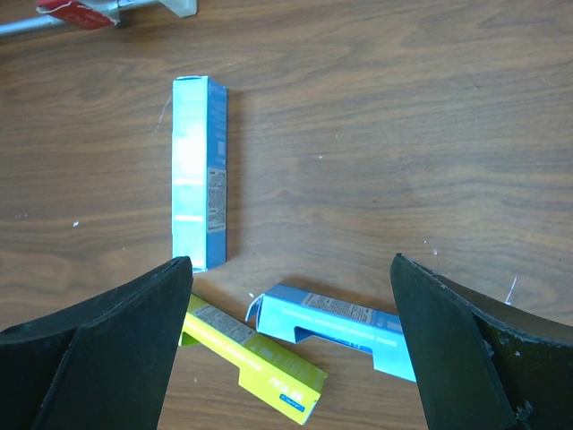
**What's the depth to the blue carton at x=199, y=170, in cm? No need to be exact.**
29 centimetres

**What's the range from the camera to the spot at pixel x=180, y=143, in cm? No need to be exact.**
29 centimetres

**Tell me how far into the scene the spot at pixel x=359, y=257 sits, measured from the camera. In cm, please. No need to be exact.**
29 centimetres

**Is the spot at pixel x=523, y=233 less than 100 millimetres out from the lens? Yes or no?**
no

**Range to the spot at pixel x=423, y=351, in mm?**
114 millimetres

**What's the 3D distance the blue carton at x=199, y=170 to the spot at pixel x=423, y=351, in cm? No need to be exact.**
23 centimetres

